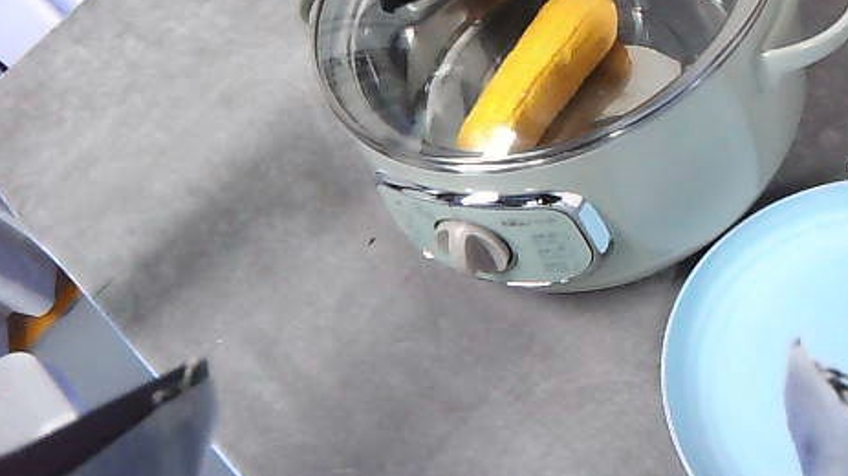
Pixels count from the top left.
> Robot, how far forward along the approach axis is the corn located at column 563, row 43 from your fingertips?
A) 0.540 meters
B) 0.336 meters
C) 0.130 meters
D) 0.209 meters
B
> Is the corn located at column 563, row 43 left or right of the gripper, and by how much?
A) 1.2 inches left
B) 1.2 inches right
B
